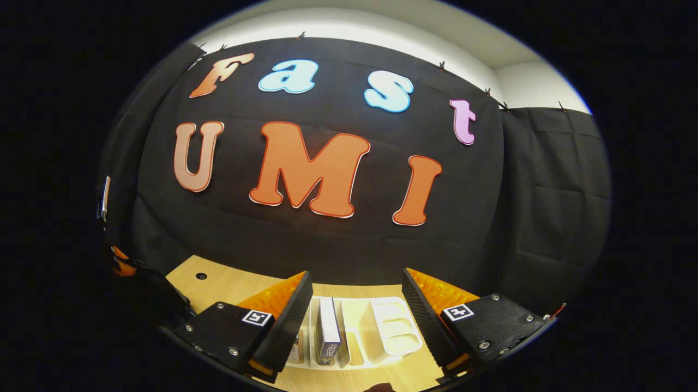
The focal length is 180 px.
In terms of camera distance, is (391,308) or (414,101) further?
(414,101)

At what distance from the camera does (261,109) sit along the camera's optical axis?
1.571 feet

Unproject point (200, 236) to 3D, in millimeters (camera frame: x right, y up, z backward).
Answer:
(-647, -178, -544)

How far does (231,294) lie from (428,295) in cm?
69.1

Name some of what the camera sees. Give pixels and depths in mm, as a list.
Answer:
- bookshelf [392, 326]: 310 mm
- book [329, 326]: 238 mm

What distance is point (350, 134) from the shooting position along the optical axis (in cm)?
54.1

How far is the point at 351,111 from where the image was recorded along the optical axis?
0.530 metres

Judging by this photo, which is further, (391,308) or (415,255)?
(415,255)

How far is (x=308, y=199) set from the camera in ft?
1.884

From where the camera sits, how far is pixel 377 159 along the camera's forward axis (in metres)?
0.576

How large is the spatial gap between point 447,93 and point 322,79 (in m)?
0.560

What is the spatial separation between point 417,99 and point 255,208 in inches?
30.57

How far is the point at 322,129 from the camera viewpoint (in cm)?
52.7

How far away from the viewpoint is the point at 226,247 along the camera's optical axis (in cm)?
58.6

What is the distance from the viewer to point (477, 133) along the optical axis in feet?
2.112

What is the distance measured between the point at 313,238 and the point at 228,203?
1.158 ft

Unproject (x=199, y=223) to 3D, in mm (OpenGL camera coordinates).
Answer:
(-623, -111, -526)

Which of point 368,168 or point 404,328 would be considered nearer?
point 404,328
